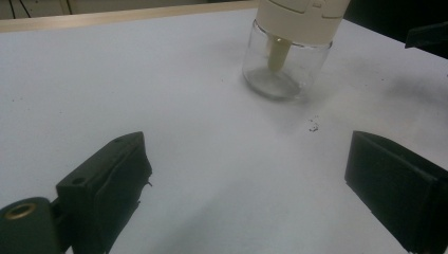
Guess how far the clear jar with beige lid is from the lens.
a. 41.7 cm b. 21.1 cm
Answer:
b
